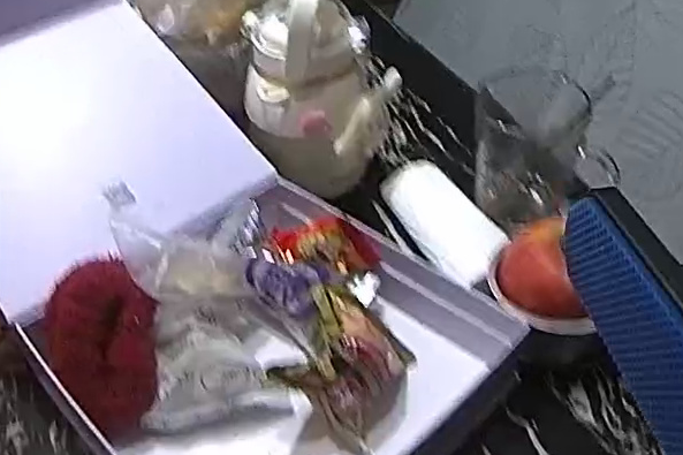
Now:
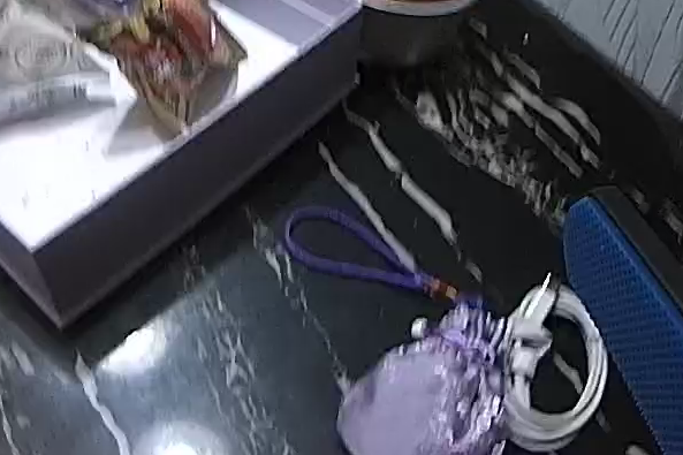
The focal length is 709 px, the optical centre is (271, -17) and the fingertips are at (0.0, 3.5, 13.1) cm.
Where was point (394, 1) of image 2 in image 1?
[558, 322]
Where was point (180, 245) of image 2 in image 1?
out of view
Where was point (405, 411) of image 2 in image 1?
out of view
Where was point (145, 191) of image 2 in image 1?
out of view
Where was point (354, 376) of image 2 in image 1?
out of view
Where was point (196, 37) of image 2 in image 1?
[375, 365]
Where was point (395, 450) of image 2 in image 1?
out of view
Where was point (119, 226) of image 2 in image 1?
out of view
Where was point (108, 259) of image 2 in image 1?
out of view
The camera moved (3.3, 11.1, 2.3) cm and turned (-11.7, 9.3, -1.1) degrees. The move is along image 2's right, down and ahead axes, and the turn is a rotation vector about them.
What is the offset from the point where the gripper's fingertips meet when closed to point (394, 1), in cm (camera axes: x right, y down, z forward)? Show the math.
In image 1: (558, 322)
Lens distortion: too large to triangulate
Depth by eye ≈ 38.2 cm
Right of the camera = (x - centre x) · depth / focal length = (394 - 271) · 38.2 / 709 = 6.6 cm
Down from the camera = (y - centre y) · depth / focal length = (1 - (-17)) · 38.2 / 709 = 1.0 cm
From the fingertips = (right, down, depth) - fingertips = (6.6, 1.0, 38.2) - (0.0, 3.5, 13.1) = (6.6, -2.5, 25.1) cm
Between the fingers? no
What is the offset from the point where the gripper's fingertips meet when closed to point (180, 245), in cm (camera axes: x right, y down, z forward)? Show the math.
In image 1: out of view, so can't triangulate
Depth by eye ≈ 31.8 cm
Right of the camera ≈ -4.3 cm
Down from the camera ≈ 12.5 cm
From the fingertips = (right, down, depth) - fingertips = (-4.3, 12.5, 31.8) - (0.0, 3.5, 13.1) = (-4.3, 9.0, 18.7) cm
Between the fingers? no
